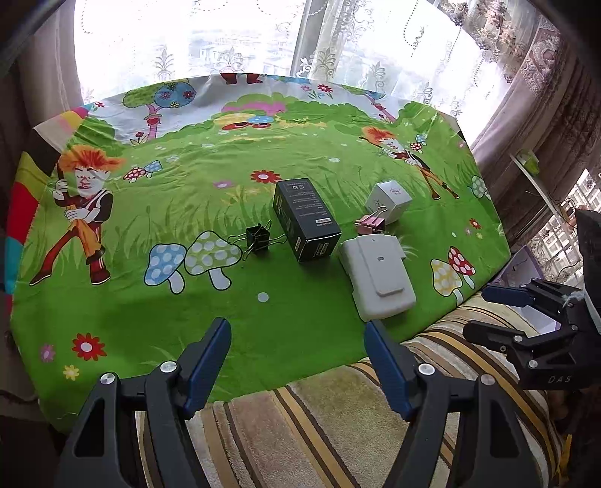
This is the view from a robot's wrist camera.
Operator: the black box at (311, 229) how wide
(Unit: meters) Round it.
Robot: 0.05 m
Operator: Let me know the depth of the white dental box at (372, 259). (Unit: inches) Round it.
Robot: 9 in
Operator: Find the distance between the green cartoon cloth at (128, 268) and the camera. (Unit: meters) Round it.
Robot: 0.19 m
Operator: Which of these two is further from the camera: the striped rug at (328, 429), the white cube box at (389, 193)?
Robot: the white cube box
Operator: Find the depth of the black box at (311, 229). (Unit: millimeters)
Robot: 211 mm
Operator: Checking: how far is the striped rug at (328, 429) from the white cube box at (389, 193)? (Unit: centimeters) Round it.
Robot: 26 cm
